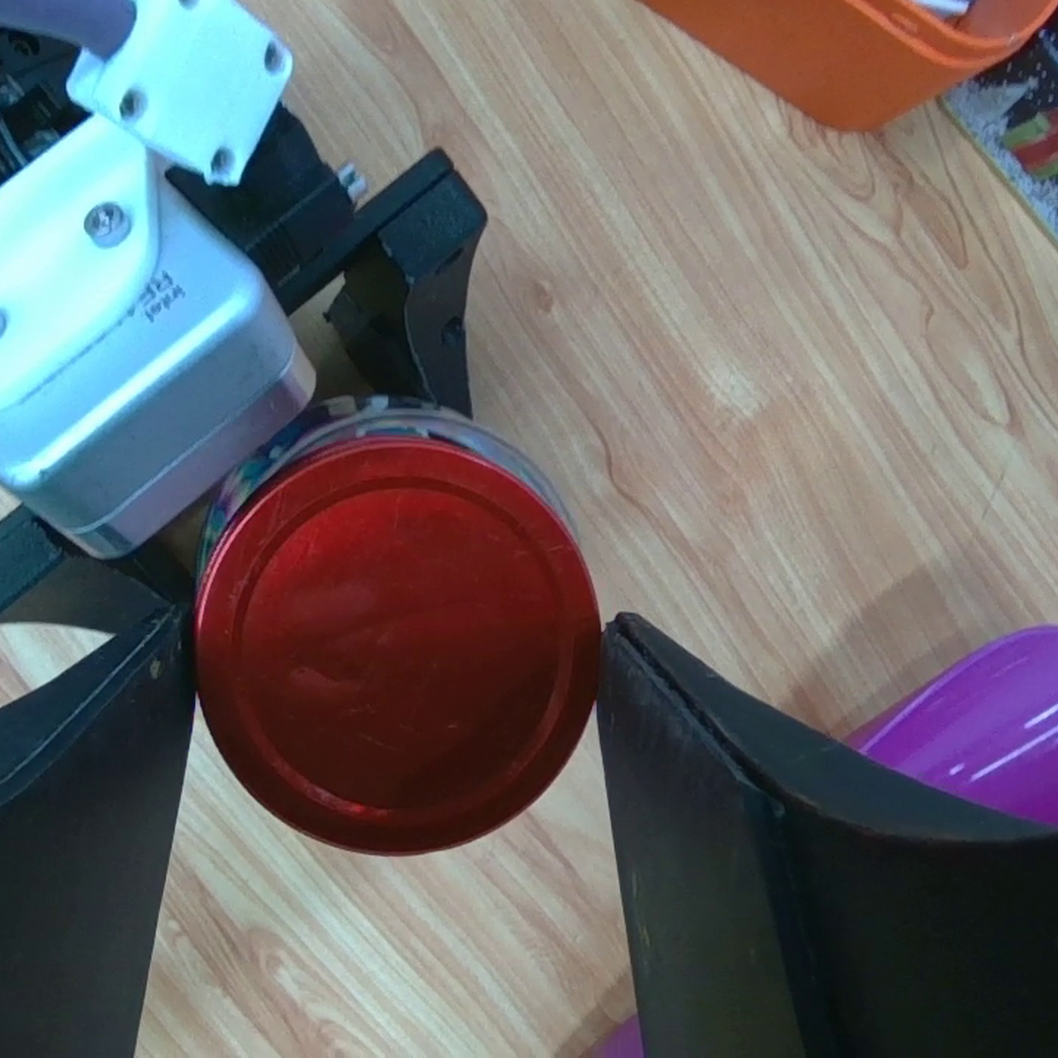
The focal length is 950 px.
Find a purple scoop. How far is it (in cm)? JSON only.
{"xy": [1011, 732], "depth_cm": 25.8}
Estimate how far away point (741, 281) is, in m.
0.29
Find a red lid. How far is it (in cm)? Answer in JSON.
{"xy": [397, 629], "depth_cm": 13.9}
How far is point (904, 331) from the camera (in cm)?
29.3
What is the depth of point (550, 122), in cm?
27.9
